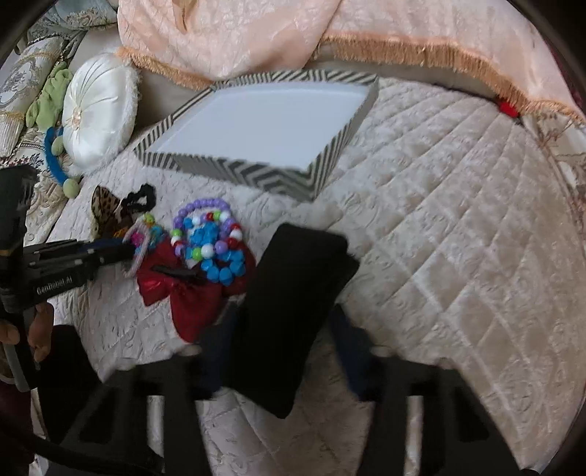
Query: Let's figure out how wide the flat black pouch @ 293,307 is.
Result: 1.8 inches.
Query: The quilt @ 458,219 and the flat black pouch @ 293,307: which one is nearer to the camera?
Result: The flat black pouch.
